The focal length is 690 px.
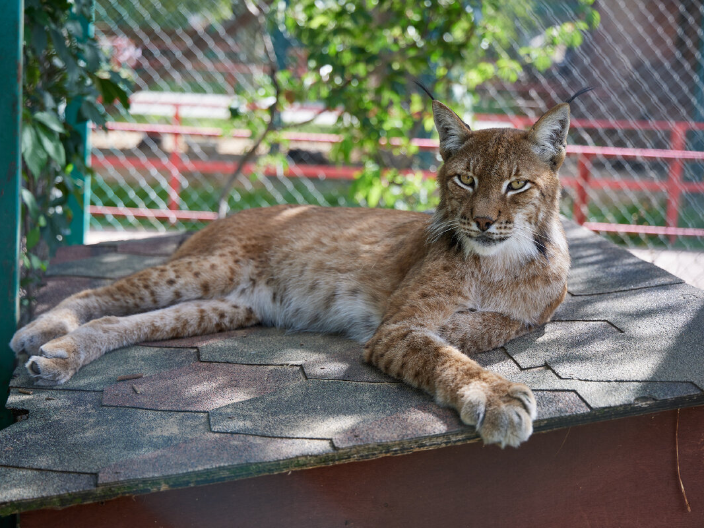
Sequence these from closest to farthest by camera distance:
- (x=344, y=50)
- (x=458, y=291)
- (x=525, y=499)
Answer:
(x=525, y=499) < (x=458, y=291) < (x=344, y=50)

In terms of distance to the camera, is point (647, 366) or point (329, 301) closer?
point (647, 366)

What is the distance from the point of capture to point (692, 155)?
20.5 feet

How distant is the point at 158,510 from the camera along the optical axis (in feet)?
7.29

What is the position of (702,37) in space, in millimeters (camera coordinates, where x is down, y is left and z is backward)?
(-2656, -4105, -8143)

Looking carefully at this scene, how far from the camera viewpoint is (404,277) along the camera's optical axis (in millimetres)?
3302

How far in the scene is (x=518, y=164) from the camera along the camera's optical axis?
116 inches

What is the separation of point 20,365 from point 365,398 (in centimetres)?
156

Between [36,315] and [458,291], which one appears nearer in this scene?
[458,291]

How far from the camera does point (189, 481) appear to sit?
2.12 meters

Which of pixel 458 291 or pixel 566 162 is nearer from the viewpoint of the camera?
pixel 458 291

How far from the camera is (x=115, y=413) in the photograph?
255 centimetres

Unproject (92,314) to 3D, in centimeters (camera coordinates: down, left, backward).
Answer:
(26, 135, -359)

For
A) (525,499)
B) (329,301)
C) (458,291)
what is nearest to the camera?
(525,499)

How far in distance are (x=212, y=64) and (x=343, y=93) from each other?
8.34 m

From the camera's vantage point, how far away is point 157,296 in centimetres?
365

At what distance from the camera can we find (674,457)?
2601 millimetres

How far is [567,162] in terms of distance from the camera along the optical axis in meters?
10.3

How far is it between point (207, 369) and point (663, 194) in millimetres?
8500

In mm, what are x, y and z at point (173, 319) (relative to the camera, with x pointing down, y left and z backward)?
(275, 893, -3459)

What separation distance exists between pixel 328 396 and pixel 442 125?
1.35 metres

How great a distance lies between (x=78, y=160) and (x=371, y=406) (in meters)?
3.10

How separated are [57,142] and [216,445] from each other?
221cm
